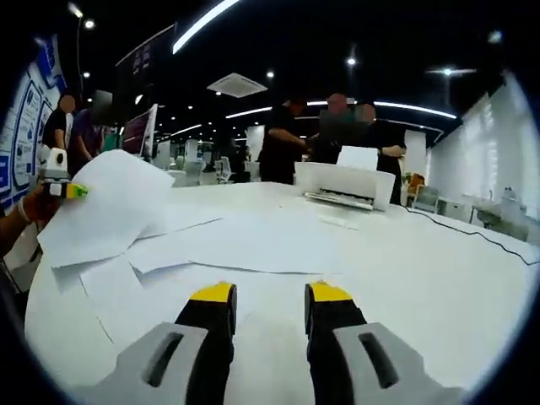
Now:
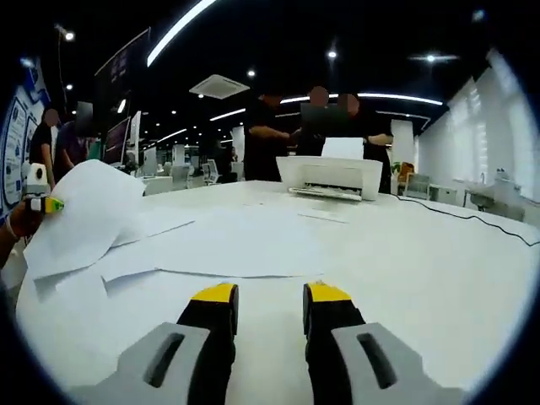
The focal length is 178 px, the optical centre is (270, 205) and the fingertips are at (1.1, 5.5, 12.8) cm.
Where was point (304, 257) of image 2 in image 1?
[322, 258]
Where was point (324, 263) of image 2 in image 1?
[339, 266]
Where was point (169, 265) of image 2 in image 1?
[202, 259]
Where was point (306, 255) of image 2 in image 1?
[324, 256]
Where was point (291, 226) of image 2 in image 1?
[309, 230]
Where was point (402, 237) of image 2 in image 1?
[409, 247]
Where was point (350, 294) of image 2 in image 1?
[351, 294]
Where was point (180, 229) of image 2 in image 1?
[207, 225]
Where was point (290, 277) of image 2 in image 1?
[311, 274]
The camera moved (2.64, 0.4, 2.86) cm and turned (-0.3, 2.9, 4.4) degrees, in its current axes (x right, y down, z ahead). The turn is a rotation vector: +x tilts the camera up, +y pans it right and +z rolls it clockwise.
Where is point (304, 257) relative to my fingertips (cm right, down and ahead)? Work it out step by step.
Match in image 1: (322, 258)
Lens distortion: too large to triangulate
Depth by eye ≈ 20.9 cm
Right of the camera ≈ 4.2 cm
Down from the camera ≈ 6.4 cm
From the fingertips = (right, down, depth) - fingertips = (4.2, 6.4, 20.9) - (1.1, 5.5, 12.8) = (3.1, 0.9, 8.1) cm
Would the fingertips close on that exact spot? no
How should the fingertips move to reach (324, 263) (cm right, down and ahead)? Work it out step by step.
Match in image 1: (339, 266)
Lens distortion: too large to triangulate
Depth by eye ≈ 19.4 cm
Right of the camera ≈ 6.4 cm
Down from the camera ≈ 6.8 cm
From the fingertips = (right, down, depth) - fingertips = (6.4, 6.8, 19.4) - (1.1, 5.5, 12.8) = (5.3, 1.3, 6.6) cm
Would the fingertips close on that exact spot? no
